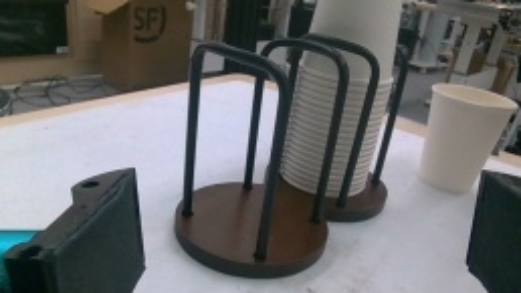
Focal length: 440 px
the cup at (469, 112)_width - 2.4 in
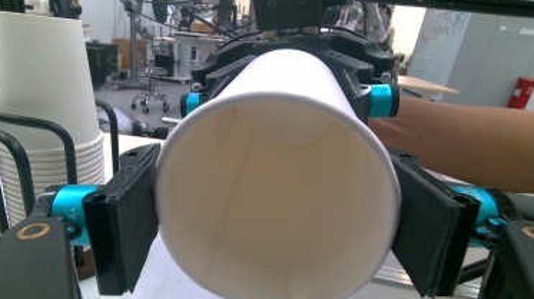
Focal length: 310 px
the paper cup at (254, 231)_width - 2.6 in
